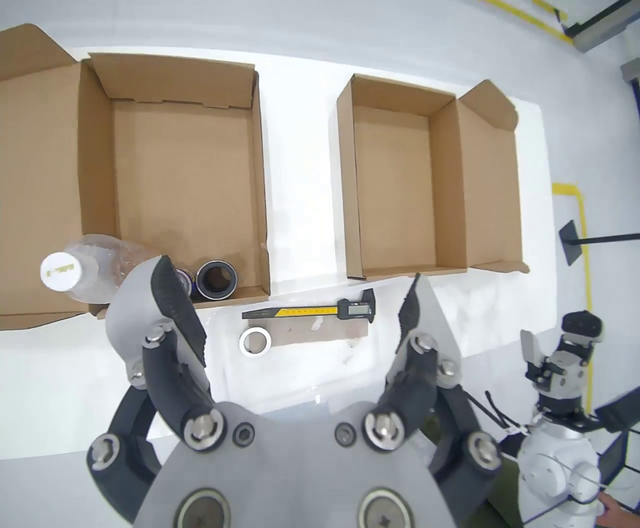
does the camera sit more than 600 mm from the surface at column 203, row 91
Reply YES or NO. NO.
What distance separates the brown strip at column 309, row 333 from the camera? Around 414 mm.
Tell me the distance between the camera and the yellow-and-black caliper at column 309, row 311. Around 404 mm.
